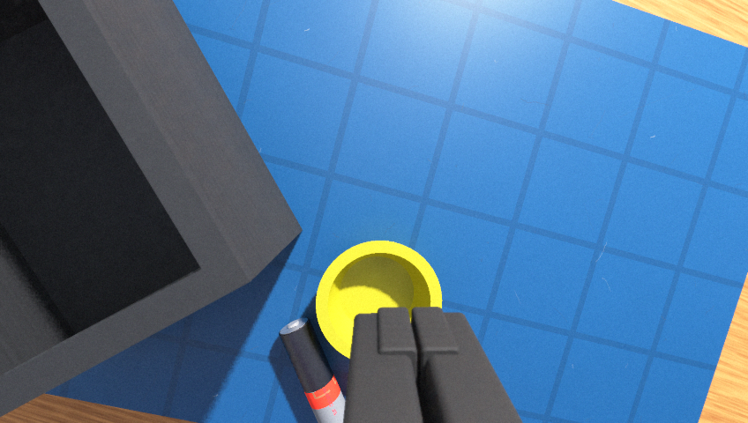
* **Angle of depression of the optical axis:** 84 degrees
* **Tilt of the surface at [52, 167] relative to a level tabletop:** 0 degrees
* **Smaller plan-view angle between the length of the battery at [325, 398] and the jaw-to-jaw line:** 69 degrees
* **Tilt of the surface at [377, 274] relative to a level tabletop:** 0 degrees
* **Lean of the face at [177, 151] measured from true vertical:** 1 degree
